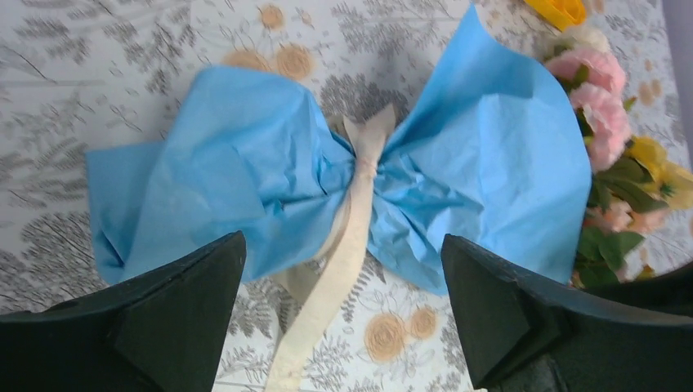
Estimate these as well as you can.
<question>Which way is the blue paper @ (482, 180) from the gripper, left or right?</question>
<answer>right</answer>
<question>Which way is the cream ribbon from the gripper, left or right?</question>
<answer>left</answer>
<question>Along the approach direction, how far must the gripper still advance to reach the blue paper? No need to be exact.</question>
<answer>3 inches</answer>
